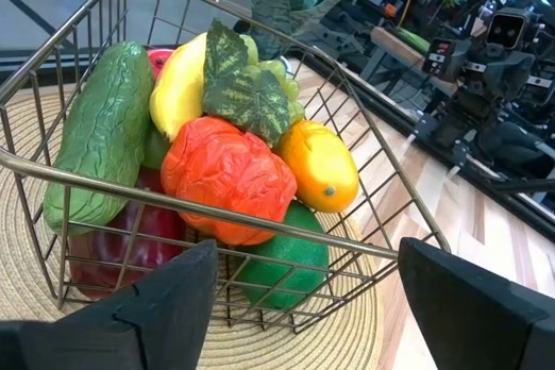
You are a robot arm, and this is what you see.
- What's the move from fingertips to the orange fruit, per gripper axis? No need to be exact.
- Looks like 1 cm right, 0 cm up and 14 cm forward.
